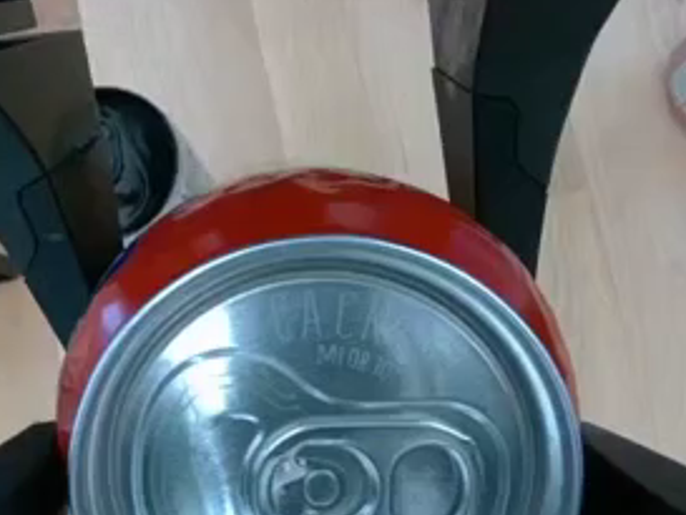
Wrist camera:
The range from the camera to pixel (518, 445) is 8.8 centimeters.
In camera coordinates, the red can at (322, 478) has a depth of 8.5 centimeters.
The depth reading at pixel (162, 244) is 9.0 centimeters.
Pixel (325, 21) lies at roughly 44.3 centimeters from the camera.
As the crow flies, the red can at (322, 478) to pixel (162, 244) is 3.1 centimeters.
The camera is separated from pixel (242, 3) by 44.6 centimeters.
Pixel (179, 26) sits 44.5 centimeters from the camera.
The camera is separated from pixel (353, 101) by 43.6 centimeters.
